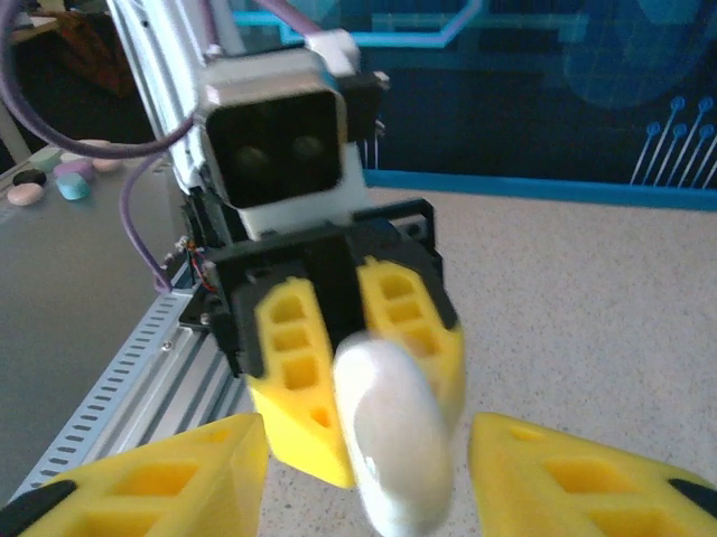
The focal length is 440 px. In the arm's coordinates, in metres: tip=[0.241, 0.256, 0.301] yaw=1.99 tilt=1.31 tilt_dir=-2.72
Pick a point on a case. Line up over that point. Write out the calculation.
Case: at (392, 449)
Going straight down, the gripper lands at: (366, 450)
Offset right in the image ≈ 0.005 m
Offset up in the image ≈ 0.000 m
Image right, in the arm's axes = (cos(yaw), sin(yaw)) = (cos(1.99), sin(1.99)) = (-0.407, 0.913)
Image up, in the arm's axes = (-sin(yaw), cos(yaw)) = (-0.913, -0.407)
Move = offset right · image right + offset up · image up = 0.005 · (-0.407, 0.913) + 0.000 · (-0.913, -0.407) = (-0.002, 0.005) m
Goal = tip + move = (0.241, 0.256) + (-0.002, 0.005) = (0.239, 0.261) m
Length of the move = √((-0.002)² + 0.005²) = 0.005 m
Lined up before the move (within 0.02 m)? 0.005 < 0.02, so yes
